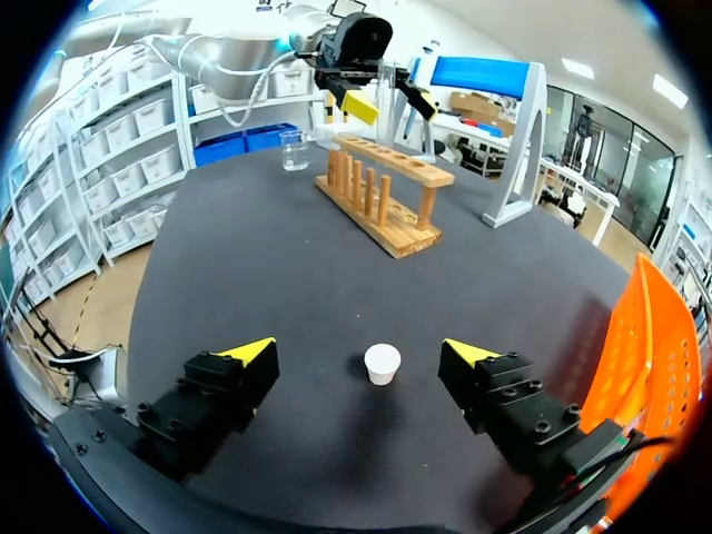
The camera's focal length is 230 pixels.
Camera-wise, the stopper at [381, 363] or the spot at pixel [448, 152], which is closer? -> The stopper at [381, 363].
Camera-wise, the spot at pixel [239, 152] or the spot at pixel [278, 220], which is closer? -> The spot at pixel [278, 220].
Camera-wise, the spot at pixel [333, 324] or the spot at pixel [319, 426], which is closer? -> The spot at pixel [319, 426].
